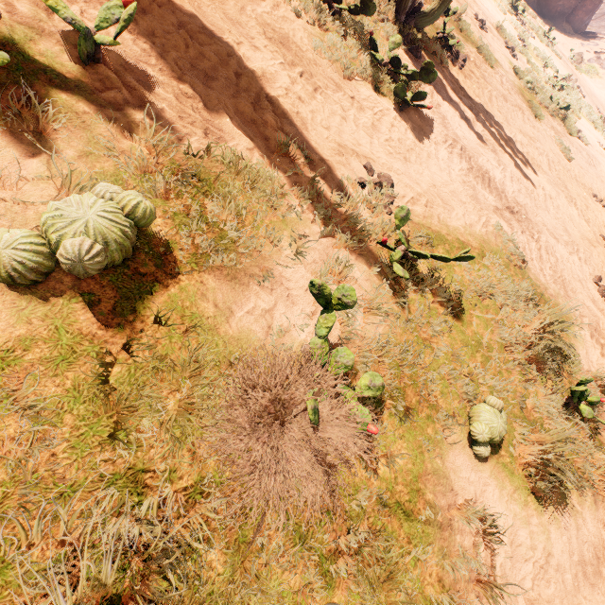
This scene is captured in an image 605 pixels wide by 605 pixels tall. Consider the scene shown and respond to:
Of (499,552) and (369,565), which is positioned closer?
(369,565)

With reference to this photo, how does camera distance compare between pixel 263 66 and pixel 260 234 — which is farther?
pixel 263 66

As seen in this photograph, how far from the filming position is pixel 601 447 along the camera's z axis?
3.03m

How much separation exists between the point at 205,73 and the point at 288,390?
2.71 meters

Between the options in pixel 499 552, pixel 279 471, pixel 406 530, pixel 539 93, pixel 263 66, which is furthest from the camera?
pixel 539 93

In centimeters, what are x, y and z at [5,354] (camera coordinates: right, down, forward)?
(-115, 20, 117)

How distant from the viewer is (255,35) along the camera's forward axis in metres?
3.15

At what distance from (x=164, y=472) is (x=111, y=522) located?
0.75 ft

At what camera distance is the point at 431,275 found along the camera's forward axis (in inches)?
117

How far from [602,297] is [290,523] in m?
6.33

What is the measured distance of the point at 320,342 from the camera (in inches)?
70.6

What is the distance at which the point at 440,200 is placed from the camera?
144 inches

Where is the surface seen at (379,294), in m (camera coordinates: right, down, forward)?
(0.64, -0.07, 2.53)

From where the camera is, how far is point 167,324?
1521 millimetres

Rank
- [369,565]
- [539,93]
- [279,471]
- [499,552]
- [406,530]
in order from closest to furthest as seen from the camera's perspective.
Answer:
1. [279,471]
2. [369,565]
3. [406,530]
4. [499,552]
5. [539,93]

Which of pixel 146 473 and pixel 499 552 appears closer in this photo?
pixel 146 473

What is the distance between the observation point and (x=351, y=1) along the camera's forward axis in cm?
471

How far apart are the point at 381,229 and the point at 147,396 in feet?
7.27

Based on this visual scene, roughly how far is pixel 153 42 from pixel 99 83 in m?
0.78

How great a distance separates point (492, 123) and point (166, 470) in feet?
25.2

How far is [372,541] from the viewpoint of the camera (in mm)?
1673

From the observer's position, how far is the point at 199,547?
3.93 feet

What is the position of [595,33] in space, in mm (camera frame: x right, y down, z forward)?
(20266, -18629, 20953)
